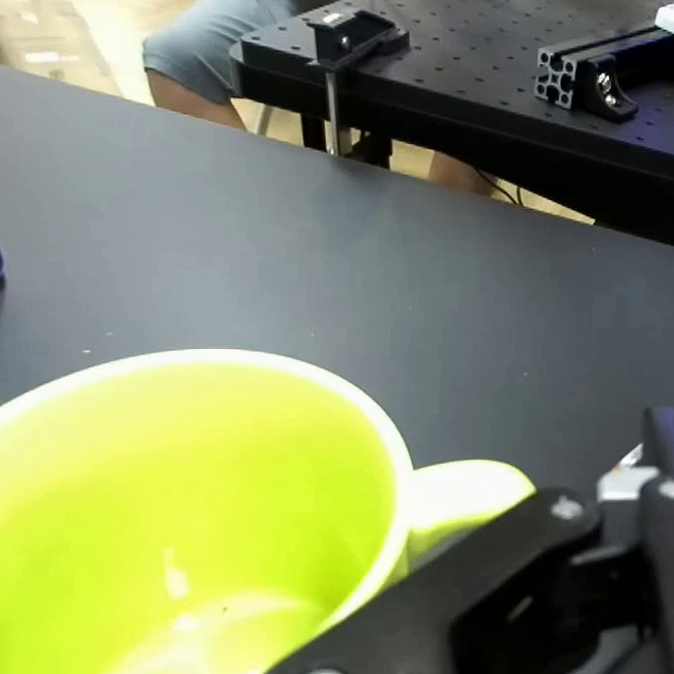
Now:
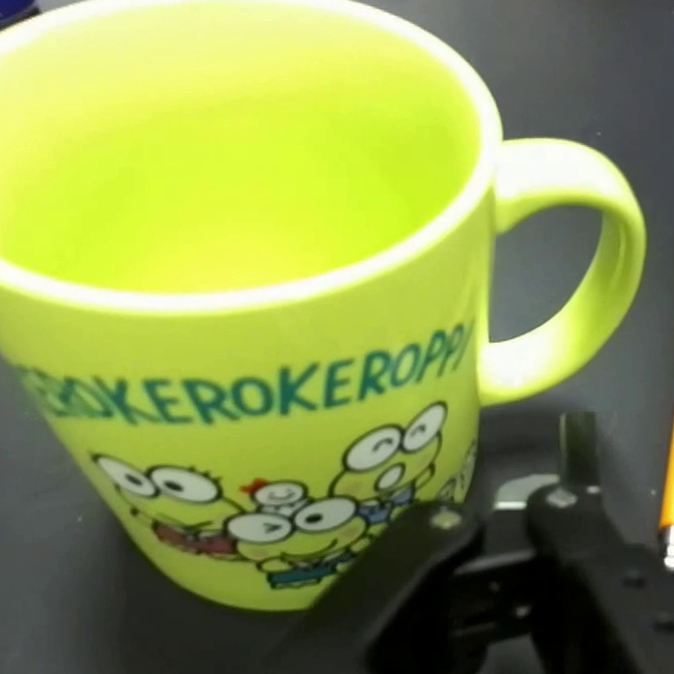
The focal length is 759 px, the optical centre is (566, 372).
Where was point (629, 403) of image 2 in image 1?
hidden
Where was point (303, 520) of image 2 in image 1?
out of view
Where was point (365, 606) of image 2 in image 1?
on the gripper
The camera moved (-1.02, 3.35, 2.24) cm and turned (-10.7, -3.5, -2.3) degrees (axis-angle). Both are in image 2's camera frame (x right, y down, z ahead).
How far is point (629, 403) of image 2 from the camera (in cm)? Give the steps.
In image 1: hidden, so can't triangulate
Depth by eye ~ 21.6 cm
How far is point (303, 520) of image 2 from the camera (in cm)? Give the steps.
In image 1: out of view, so can't triangulate
Depth by eye ~ 14.3 cm
